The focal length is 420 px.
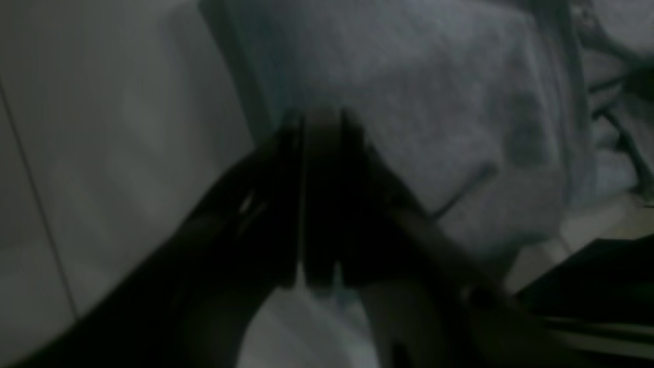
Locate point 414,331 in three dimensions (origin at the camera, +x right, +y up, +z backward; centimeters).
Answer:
(1.4, -2.4, -7.0)

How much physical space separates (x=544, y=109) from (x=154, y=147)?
20.5cm

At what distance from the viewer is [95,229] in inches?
6.19

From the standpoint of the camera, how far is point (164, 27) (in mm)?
179

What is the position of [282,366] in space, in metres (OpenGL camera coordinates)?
(-0.019, -0.075, -0.179)

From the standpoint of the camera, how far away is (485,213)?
213mm

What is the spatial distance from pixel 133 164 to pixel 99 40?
54 millimetres

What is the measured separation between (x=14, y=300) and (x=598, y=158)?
12.87 inches

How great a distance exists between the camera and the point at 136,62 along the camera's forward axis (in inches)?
6.78

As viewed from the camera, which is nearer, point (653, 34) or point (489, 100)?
point (489, 100)

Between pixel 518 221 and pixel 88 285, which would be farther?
pixel 518 221

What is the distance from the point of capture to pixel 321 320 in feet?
0.620

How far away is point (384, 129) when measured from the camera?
0.636 ft

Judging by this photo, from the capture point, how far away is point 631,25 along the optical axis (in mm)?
313

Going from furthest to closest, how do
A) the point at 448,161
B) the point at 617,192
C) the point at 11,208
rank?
the point at 617,192 > the point at 448,161 > the point at 11,208

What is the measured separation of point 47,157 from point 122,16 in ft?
0.218

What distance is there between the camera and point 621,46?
285 millimetres

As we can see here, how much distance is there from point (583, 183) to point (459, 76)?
113 millimetres

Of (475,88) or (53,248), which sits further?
(475,88)

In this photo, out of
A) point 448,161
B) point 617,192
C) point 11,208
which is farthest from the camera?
point 617,192

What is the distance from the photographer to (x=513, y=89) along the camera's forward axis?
0.752 ft

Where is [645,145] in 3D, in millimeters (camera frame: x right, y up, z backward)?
(228, 28, -302)

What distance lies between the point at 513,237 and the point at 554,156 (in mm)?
52
